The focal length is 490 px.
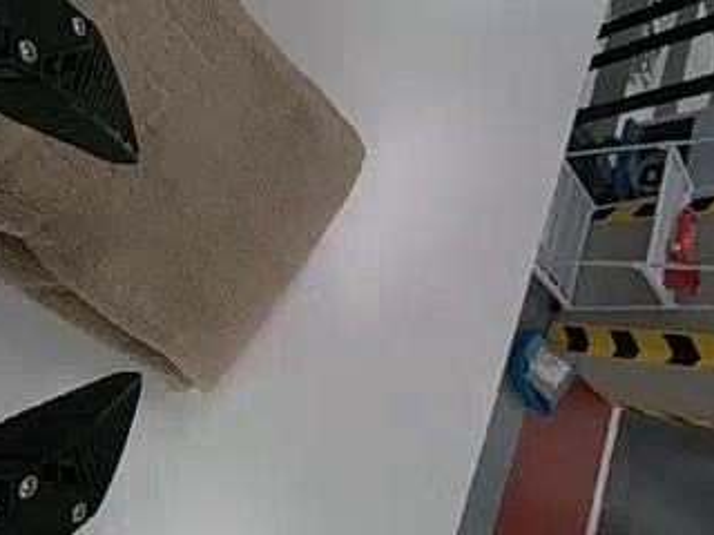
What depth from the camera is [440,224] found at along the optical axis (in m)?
0.416

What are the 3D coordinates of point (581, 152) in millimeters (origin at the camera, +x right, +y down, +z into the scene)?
(939, -484, 2097)

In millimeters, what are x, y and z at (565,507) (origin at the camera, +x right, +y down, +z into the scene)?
(961, 1111, 2301)

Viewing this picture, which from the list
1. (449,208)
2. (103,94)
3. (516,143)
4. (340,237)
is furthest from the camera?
(516,143)

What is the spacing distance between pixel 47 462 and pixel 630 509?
132.66 inches

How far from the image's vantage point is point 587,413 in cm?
248.0

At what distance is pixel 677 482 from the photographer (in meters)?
3.297

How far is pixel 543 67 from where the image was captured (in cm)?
54.3

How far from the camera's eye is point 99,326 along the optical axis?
0.734 ft

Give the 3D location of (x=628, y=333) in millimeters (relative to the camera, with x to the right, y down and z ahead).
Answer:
(1065, 260, 1978)

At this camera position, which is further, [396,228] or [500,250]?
[500,250]

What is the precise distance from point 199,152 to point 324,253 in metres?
0.113

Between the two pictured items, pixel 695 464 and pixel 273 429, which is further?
pixel 695 464

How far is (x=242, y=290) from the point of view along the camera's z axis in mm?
269

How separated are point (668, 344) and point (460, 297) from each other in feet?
5.961

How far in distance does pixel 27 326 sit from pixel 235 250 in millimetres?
106

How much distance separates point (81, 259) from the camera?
8.38 inches

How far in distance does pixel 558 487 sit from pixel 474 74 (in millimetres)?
2306

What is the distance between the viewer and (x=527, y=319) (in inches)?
81.87

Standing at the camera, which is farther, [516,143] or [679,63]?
[679,63]

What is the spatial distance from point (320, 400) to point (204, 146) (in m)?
0.180

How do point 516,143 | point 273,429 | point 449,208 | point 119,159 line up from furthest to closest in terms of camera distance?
point 516,143, point 449,208, point 273,429, point 119,159

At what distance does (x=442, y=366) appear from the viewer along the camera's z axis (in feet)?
1.363
